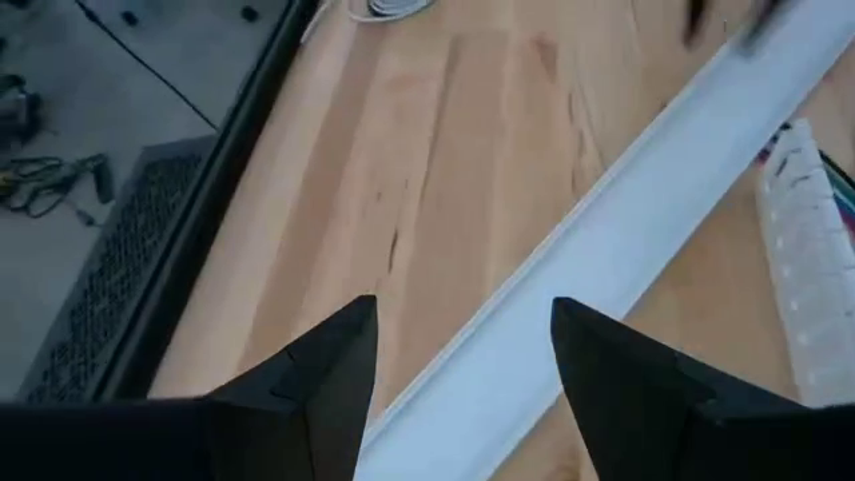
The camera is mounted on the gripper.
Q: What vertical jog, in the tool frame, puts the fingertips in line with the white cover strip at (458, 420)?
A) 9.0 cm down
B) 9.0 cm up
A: A
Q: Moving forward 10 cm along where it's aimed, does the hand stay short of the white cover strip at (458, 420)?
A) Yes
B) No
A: B
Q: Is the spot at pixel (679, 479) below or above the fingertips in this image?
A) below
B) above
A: A
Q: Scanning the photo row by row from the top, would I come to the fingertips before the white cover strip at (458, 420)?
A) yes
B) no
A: A
